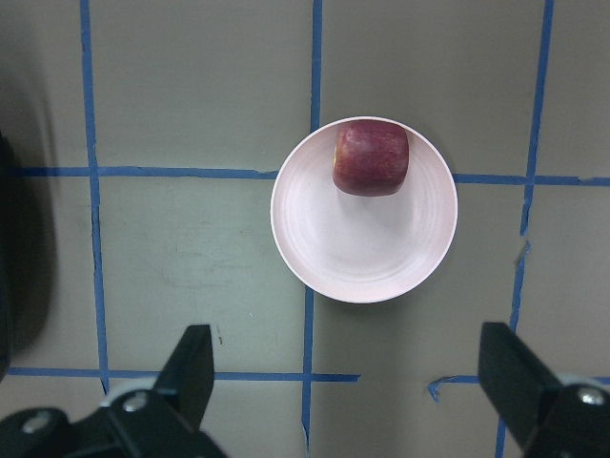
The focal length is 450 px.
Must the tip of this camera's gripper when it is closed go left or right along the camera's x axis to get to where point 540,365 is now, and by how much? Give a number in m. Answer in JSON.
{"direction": "right", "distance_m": 0.048}

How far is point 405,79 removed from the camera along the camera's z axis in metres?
0.474

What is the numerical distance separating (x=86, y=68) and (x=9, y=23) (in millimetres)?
89

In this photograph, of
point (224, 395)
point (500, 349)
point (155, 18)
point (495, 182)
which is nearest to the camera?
point (500, 349)

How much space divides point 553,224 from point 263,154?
333 mm

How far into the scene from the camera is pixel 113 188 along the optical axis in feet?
1.599

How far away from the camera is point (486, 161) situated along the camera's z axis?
48.9 cm

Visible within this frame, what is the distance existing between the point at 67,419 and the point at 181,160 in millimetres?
411

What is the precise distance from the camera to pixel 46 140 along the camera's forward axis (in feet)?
1.567

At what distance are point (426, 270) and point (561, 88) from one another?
0.243 meters

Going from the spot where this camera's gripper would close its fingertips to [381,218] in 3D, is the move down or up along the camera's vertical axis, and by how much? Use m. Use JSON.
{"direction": "up", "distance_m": 0.048}

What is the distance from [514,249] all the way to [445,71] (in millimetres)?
212

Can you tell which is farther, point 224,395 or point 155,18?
point 224,395

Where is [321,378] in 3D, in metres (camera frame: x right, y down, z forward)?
(0.010, 0.178, 0.527)

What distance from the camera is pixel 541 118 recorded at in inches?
18.99

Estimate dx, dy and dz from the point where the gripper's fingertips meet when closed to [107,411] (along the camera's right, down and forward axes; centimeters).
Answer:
(-5.7, 0.2, -6.1)

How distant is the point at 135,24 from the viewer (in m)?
0.460

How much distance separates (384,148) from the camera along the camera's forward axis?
405 millimetres

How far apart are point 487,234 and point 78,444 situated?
1.565 ft

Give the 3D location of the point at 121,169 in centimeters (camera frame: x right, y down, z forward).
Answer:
(-20.8, -6.3, 48.4)

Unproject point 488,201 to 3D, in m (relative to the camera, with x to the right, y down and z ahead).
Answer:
(0.195, -0.028, 0.496)

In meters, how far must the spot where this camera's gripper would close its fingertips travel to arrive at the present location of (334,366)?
0.387

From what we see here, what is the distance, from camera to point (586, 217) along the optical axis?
500 millimetres

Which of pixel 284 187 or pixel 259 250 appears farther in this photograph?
pixel 259 250

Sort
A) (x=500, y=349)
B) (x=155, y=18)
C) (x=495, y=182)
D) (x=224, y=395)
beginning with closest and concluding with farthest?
(x=500, y=349)
(x=155, y=18)
(x=495, y=182)
(x=224, y=395)

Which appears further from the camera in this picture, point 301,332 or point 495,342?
point 301,332

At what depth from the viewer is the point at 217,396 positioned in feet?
1.737
